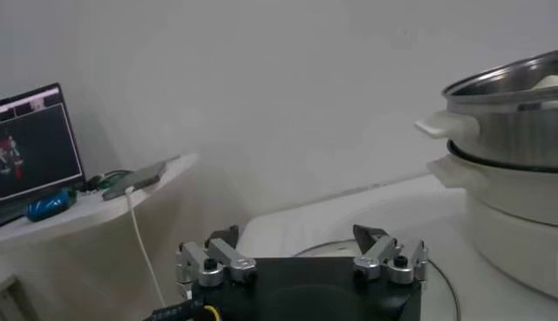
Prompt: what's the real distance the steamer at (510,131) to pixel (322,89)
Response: 44.3 centimetres

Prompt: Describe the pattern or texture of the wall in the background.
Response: Plain, with no pattern

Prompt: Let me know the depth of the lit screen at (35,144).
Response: 69.5 centimetres

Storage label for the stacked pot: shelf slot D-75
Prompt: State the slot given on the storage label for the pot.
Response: Slot D-75

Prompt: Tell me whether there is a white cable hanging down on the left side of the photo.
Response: Yes, a white cable hangs down on the left.

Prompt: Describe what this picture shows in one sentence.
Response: A black gripper with metal linkages is in front of a white table holding a stacked pot with pale handles, with an open laptop on a white surface to the left and a plain wall behind.

